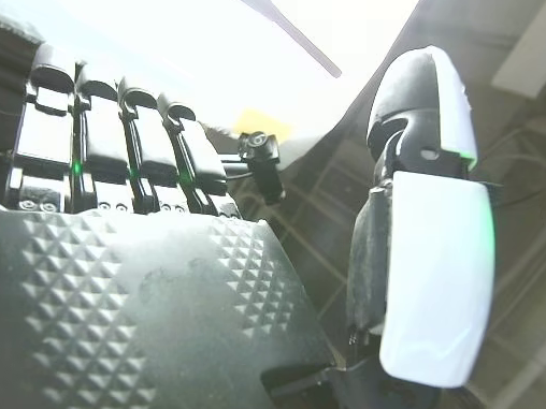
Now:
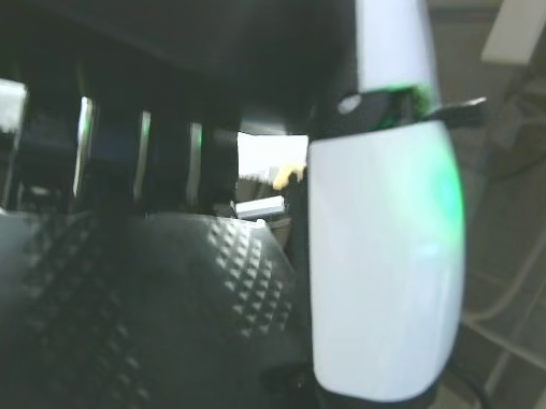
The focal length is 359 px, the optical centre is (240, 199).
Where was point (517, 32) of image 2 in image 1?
[531, 66]
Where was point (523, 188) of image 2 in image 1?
[503, 222]
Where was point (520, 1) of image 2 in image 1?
[542, 35]
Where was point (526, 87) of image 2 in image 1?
[527, 123]
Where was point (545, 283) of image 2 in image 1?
[502, 318]
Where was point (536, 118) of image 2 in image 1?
[531, 156]
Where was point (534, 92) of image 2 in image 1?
[535, 130]
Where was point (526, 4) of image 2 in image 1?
out of view
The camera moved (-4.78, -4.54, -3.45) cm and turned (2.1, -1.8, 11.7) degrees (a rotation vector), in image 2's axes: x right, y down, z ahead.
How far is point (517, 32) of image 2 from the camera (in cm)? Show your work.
Same point in image 1: (531, 66)
Lens distortion: too large to triangulate
Estimated depth ≈ 167.1 cm
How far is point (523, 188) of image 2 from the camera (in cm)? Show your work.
Same point in image 1: (503, 222)
Lens distortion: too large to triangulate
Estimated depth ≈ 189.1 cm
